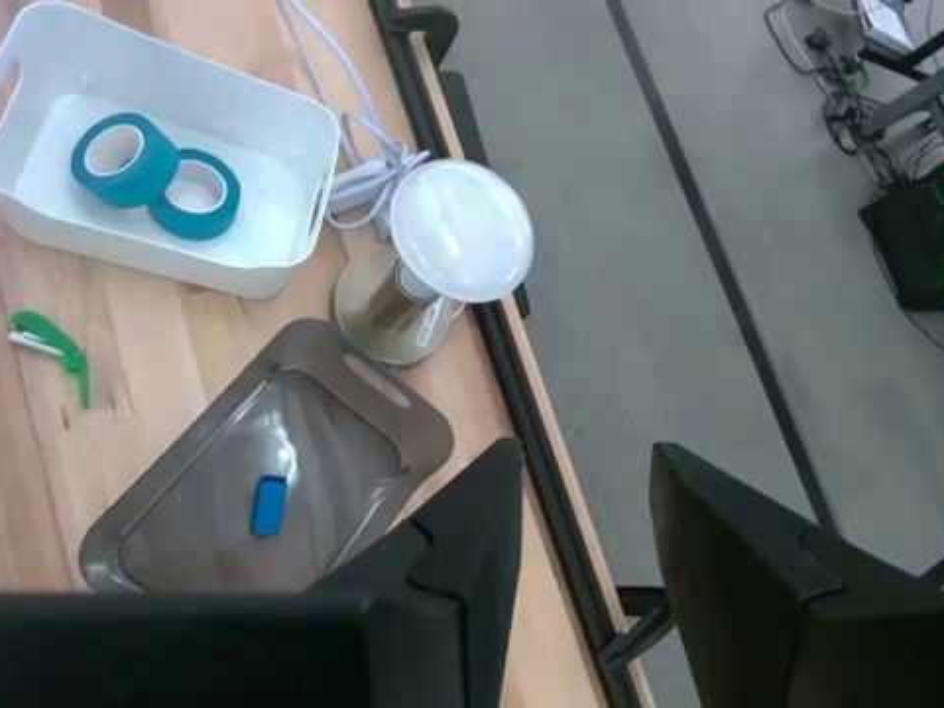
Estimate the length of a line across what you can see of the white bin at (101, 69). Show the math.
Physical span ≈ 15.0 cm
Edges: (108, 259), (189, 54)
Apparent span = √((189 - 108)² + (259 - 54)²) = 220 px
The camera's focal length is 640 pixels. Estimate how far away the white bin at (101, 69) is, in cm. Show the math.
Distance = focal length · physical span / apparent span = 640 · 15.0 / 220 = 43.6 cm
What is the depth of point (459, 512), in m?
0.077
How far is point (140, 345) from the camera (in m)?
0.437
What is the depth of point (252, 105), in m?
0.469
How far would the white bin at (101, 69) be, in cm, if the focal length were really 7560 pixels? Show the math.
Distance = focal length · physical span / apparent span = 7560 · 15.0 / 220 = 515.5 cm
